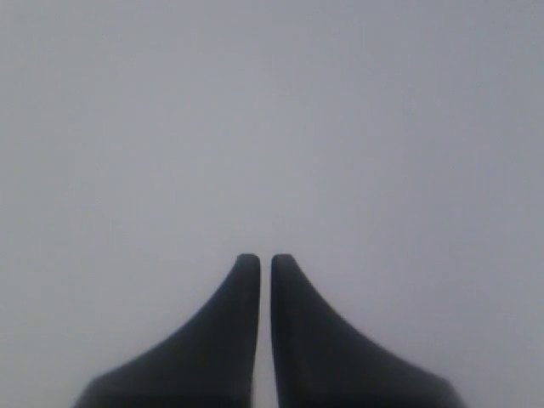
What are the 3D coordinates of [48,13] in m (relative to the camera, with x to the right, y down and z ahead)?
(-0.152, -0.118, 0.290)

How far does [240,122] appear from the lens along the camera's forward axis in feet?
0.913

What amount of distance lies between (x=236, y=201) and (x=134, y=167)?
0.234 ft

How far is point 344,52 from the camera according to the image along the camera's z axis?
282 mm

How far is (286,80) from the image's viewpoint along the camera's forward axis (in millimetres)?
280

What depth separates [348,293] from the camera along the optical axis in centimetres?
26.9

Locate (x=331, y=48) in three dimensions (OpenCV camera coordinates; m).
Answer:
(0.040, -0.091, 0.282)

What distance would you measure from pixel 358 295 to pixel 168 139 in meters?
0.160

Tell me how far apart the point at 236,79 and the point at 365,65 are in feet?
0.285

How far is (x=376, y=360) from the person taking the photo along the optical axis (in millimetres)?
63

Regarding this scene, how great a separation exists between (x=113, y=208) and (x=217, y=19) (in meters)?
0.144

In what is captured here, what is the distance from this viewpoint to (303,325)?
7.7 centimetres

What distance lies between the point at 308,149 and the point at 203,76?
0.283 feet

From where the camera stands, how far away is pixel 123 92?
28.2 centimetres

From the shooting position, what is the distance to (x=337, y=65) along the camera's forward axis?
0.281 meters

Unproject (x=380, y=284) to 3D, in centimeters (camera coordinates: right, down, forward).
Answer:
(7.0, 6.4, 27.0)

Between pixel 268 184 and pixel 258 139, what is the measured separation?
31 mm

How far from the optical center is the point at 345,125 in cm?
27.7
